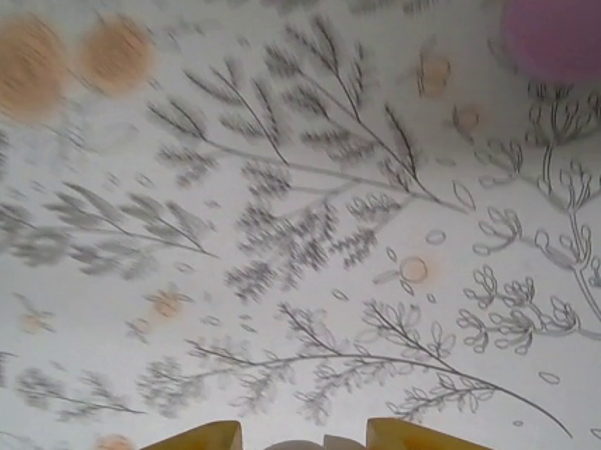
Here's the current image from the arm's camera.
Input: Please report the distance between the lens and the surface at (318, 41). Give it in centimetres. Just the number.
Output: 19.5
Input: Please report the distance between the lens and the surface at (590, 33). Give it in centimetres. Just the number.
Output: 15.5
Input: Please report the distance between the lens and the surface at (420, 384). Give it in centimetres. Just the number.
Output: 19.7
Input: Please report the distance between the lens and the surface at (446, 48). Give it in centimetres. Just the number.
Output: 18.6
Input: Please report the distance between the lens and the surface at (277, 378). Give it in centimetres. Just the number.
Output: 20.8
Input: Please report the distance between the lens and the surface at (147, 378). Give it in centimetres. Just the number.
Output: 21.9
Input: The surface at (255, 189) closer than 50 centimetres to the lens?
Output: yep
